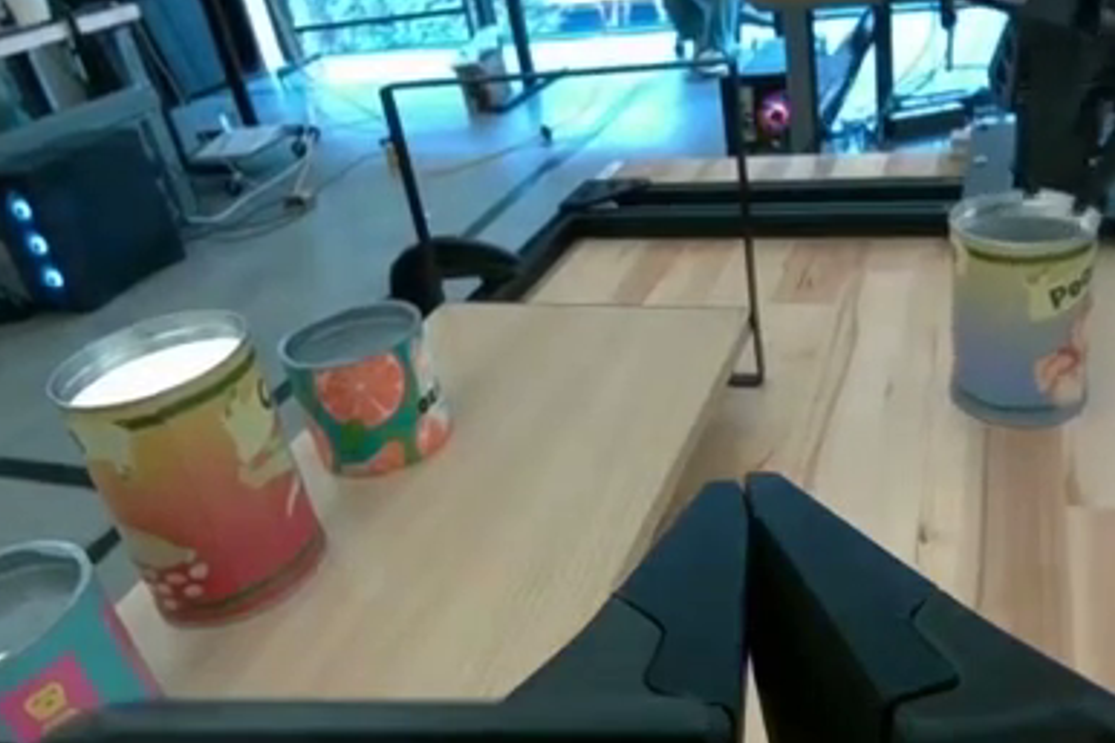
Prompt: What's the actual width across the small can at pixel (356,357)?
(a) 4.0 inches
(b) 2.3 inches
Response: b

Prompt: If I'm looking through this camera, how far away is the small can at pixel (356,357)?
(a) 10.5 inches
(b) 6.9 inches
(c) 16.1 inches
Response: c

